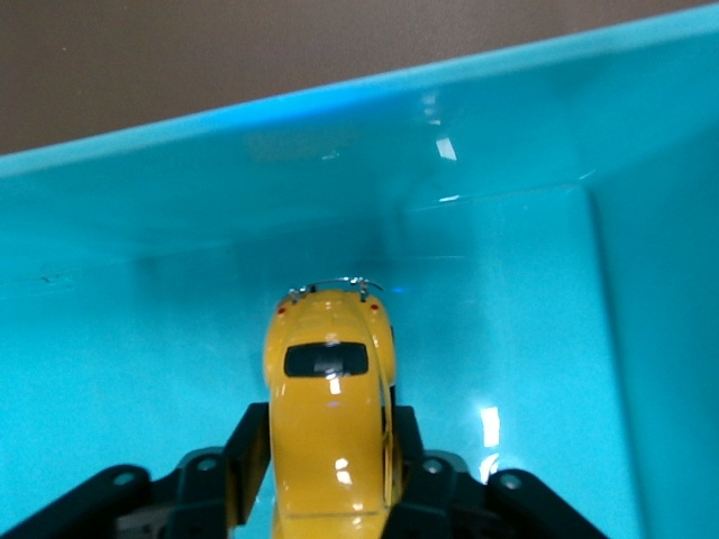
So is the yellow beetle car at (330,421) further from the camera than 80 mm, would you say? yes
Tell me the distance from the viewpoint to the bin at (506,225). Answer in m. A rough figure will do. roughly 0.17 m
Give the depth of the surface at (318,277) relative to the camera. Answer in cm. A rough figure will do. roughly 18 cm
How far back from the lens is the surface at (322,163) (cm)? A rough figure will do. roughly 13 cm
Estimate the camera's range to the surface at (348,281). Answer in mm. roughly 174 mm
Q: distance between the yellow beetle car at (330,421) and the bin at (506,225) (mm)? roughly 102 mm
